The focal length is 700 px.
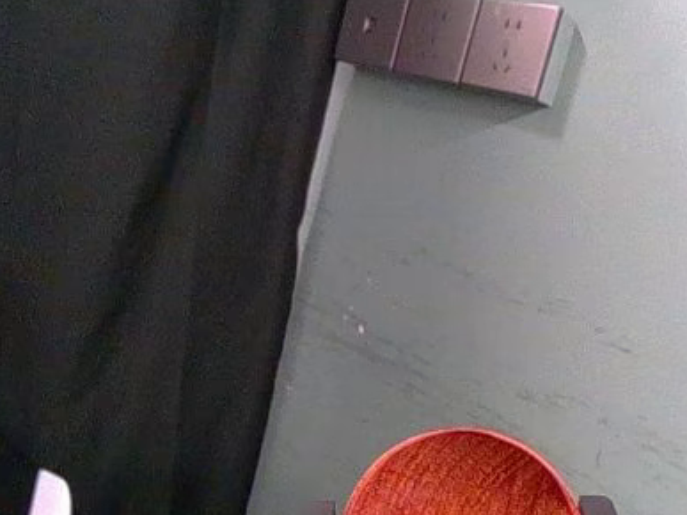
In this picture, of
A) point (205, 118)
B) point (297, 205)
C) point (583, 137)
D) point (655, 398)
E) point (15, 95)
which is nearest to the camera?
point (655, 398)

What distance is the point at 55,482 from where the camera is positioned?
0.26m

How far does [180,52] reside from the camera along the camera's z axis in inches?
30.35

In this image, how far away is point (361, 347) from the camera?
83.0 cm

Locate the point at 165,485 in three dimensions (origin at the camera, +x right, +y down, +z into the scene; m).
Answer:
(-0.226, 0.293, 0.914)

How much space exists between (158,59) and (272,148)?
6.18 inches

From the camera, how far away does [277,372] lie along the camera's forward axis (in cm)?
91.6

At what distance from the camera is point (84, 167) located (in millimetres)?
759

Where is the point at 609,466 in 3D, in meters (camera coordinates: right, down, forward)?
(0.252, 0.198, 0.638)

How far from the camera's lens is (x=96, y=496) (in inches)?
34.68

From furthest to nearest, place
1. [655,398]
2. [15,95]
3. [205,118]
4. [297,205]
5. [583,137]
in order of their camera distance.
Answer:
[297,205], [205,118], [15,95], [583,137], [655,398]

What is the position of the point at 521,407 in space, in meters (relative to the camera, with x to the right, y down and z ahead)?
(0.181, 0.153, 0.697)

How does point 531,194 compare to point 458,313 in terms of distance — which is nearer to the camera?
point 531,194

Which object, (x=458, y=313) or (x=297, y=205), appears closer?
(x=458, y=313)

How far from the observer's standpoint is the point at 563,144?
2.199 ft

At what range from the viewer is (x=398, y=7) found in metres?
0.76

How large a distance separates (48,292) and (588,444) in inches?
23.02

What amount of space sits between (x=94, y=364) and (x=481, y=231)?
0.47 metres

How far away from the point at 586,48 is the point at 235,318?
0.50 m

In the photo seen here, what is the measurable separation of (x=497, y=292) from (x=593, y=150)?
0.17 meters

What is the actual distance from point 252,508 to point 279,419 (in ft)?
0.44

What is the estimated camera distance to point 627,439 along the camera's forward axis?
24.70 inches

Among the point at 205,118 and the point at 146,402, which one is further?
the point at 146,402
